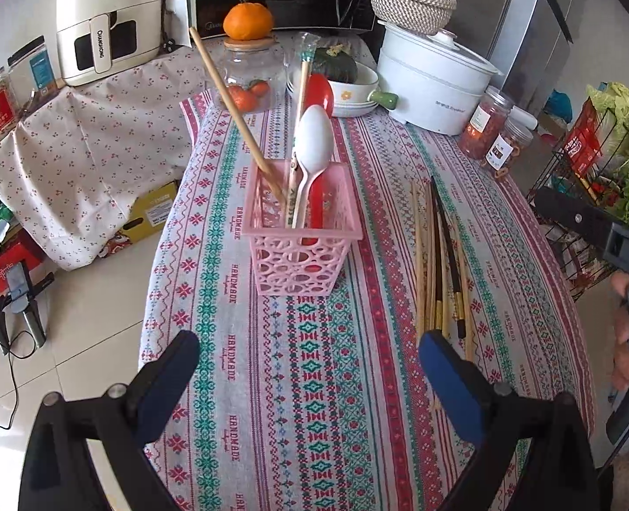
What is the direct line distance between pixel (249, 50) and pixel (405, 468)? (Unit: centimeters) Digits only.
55.1
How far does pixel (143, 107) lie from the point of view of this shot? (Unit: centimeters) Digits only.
41.0
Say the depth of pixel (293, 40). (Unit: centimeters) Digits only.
48.2
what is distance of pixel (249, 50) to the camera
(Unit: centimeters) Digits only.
31.8
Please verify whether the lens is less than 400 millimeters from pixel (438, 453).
yes
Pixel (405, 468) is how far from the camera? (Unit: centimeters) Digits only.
16.7
